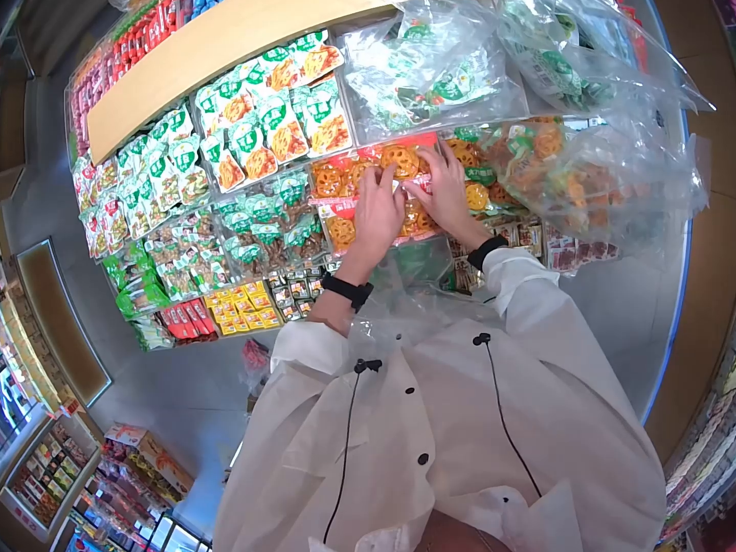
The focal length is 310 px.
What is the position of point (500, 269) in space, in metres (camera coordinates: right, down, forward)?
(0.196, -0.011, 0.438)

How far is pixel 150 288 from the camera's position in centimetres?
82.4

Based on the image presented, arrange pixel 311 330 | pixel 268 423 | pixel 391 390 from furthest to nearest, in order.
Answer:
1. pixel 311 330
2. pixel 391 390
3. pixel 268 423

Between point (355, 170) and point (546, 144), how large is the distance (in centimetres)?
35.1

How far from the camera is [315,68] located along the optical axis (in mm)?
396

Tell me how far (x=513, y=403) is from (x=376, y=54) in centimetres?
48.3

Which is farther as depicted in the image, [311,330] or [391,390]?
[311,330]

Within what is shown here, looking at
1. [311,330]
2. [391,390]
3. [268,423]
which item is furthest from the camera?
[311,330]

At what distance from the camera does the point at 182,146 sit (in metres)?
0.456

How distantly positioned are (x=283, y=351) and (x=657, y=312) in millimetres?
2121

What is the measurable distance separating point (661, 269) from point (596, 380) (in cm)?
171.2

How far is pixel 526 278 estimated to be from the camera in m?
0.400

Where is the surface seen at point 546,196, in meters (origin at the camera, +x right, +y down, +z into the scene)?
(0.303, -0.141, 0.462)

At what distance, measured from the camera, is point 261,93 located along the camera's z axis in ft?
1.407

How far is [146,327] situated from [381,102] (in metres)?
1.215

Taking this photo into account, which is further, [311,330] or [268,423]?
[311,330]

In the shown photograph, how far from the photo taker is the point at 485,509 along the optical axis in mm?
152

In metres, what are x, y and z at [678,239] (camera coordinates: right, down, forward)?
(1.787, -0.237, 1.126)

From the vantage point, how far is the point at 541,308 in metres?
0.359

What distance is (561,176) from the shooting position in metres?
0.431

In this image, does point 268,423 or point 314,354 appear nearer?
point 268,423

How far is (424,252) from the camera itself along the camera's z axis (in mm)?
788

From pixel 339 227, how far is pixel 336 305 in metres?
0.242
